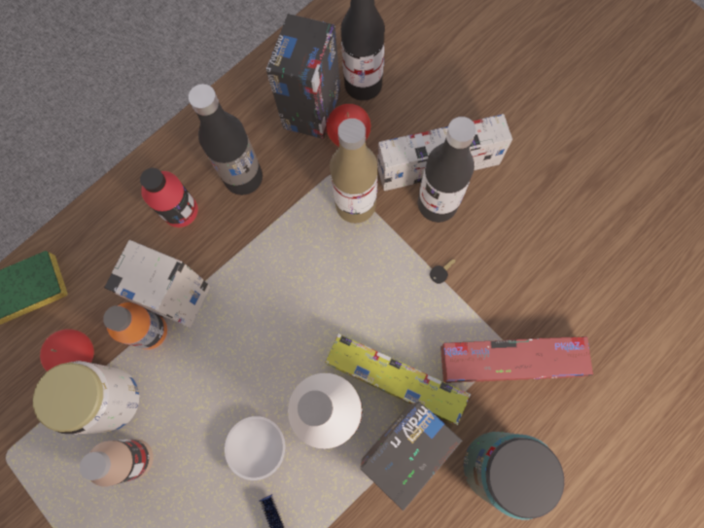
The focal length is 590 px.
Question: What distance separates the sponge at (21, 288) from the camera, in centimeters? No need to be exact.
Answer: about 83 centimeters

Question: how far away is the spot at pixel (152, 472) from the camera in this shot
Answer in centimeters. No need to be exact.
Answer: about 78 centimeters

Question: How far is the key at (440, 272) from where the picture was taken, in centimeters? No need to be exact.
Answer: about 84 centimeters

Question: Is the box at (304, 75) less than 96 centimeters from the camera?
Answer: yes

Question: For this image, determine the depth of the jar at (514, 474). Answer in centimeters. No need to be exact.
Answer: about 63 centimeters

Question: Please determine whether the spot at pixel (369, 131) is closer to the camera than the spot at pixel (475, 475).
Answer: no

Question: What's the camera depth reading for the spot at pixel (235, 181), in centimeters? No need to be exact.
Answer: about 83 centimeters

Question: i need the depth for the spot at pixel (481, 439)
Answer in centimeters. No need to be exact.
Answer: about 74 centimeters

